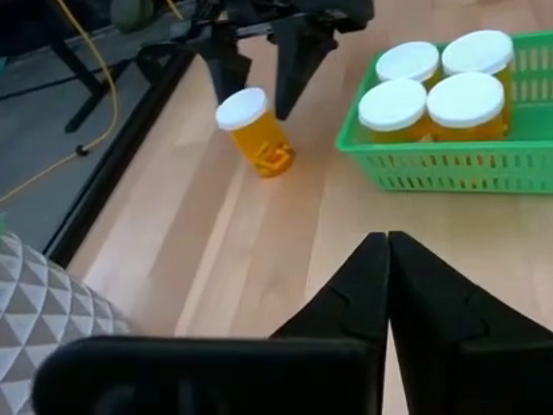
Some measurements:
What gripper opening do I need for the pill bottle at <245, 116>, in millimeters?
Approx. 38 mm.
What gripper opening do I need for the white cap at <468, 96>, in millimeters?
Approx. 44 mm.
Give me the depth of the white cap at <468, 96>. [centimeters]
Approx. 26.0 cm.
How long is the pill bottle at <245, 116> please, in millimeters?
Approx. 75 mm.
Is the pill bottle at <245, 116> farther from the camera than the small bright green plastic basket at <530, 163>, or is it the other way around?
The pill bottle.
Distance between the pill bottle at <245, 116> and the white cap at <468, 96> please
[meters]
Approx. 0.168 m.
